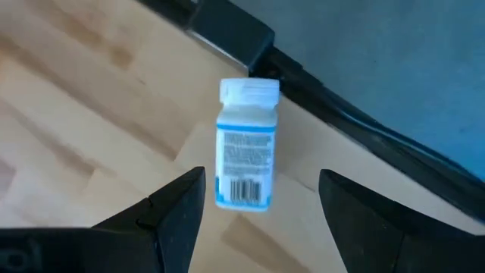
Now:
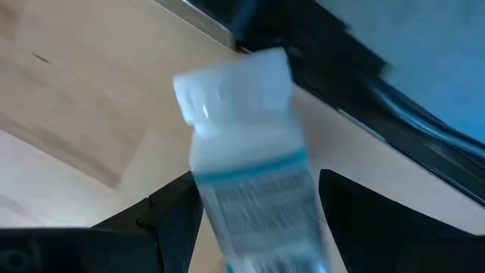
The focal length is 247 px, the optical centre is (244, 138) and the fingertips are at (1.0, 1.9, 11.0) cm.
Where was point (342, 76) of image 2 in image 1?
[315, 96]
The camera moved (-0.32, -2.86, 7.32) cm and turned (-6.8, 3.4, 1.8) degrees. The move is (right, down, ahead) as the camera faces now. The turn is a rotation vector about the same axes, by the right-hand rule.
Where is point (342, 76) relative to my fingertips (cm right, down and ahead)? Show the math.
Match in image 1: (315, 96)
Lens distortion: small
Corrected for the turn = (315, 96) rotated by (6.8, -3.4, -1.8) degrees = (299, 64)
Shift in x = 299 - 342 = -43 px
Pixels from centre = 299 - 244 = 55 px
Depth = (focal length · move right - pixels from centre · move ahead) / shift = (247 · (-0.32) - 55 · 7.32) / (-43) = (-79.04 - 402.6) / (-43) = -481.64 / (-43) = 11.2 cm
Right of the camera = (x - centre x) · depth / focal length = (342 - 244) · 11.2 / 247 = 4.4 cm
Down from the camera = (y - centre y) · depth / focal length = (76 - 138) · 11.2 / 247 = -2.8 cm
Offset = (right, down, depth) - fingertips = (4.4, -2.8, 11.2) - (1.0, 1.9, 11.0) = (3.4, -4.7, 0.2) cm
Between the fingers? no
